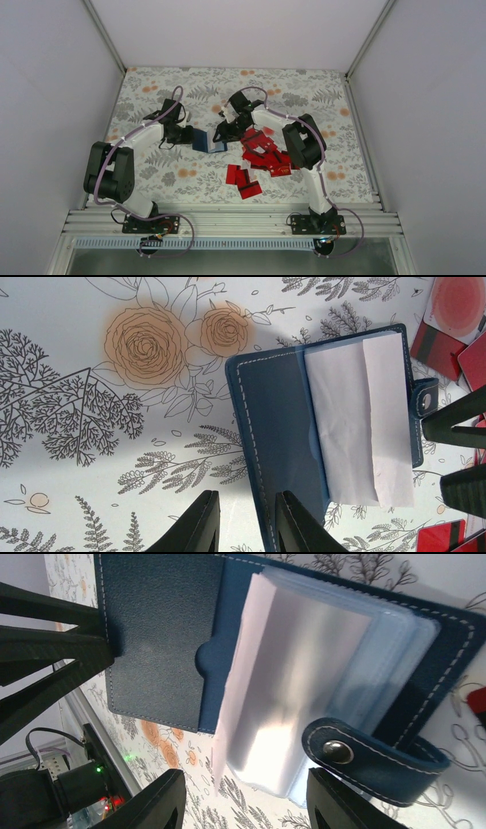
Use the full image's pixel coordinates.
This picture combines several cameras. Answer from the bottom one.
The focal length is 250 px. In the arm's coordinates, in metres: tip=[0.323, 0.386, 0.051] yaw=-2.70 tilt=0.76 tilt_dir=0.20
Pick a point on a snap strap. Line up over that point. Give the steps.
Snap strap: at (390, 768)
Going straight down, the gripper lands at: (263, 771)
Offset right in the picture ≈ 0.042 m
Offset up in the picture ≈ 0.014 m
Picture right, in the arm's axes = (cos(yaw), sin(yaw)) = (cos(-2.70), sin(-2.70)) = (-0.904, -0.427)
Picture up, in the arm's axes = (-sin(yaw), cos(yaw)) = (0.427, -0.904)
Move = offset right × picture right + offset up × picture up = 0.042 × (-0.904, -0.427) + 0.014 × (0.427, -0.904) = (-0.032, -0.031) m
Goal = tip + move = (0.323, 0.386) + (-0.032, -0.031) = (0.291, 0.355) m
Length of the move = √((-0.032)² + (-0.031)²) = 0.045 m
Lined up already (within 0.02 m)? 0.045 ≥ 0.02, so no
